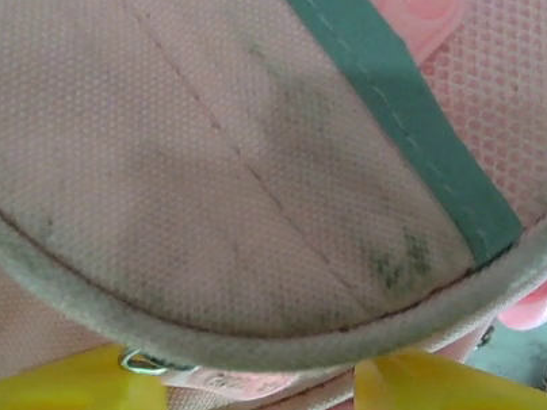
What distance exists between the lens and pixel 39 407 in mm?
71

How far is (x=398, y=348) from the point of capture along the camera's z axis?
7.7 cm

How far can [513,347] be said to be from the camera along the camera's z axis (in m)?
0.295

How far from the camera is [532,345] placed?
30.1 cm

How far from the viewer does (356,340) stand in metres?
0.075

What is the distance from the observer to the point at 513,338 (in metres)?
0.296

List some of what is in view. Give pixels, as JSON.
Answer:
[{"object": "small metal ring", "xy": [144, 363]}]
